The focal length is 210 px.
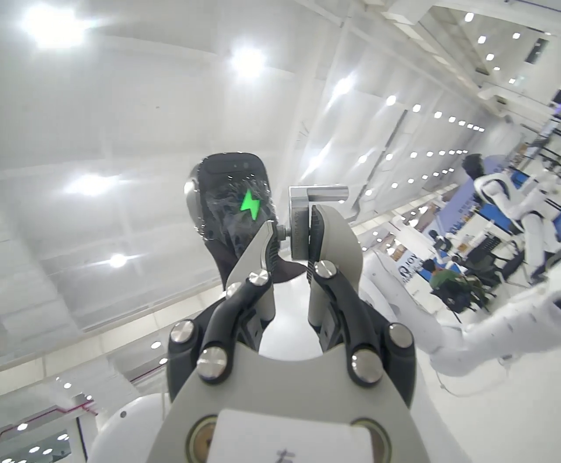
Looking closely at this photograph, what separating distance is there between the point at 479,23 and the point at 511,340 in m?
6.764

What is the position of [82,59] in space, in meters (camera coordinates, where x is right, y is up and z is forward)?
(-2.582, 2.016, 2.280)

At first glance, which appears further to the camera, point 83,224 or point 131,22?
point 83,224

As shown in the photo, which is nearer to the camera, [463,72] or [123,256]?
[123,256]

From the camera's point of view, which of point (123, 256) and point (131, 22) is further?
point (123, 256)

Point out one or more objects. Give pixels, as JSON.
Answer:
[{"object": "side pin", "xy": [317, 193]}]

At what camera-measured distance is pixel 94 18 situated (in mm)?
2124

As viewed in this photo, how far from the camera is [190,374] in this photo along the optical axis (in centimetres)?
6.1

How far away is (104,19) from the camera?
7.150 ft

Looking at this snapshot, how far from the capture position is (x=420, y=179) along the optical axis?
7449mm

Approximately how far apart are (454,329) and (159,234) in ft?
14.855

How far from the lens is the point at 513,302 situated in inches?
17.34

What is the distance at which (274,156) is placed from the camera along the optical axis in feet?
14.384

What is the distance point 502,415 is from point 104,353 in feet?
19.761

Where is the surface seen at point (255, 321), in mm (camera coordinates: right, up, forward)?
(-13, -40, 83)

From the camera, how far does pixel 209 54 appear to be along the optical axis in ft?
9.500

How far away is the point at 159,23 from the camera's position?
2.443 meters

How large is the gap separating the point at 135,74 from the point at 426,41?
5.408m
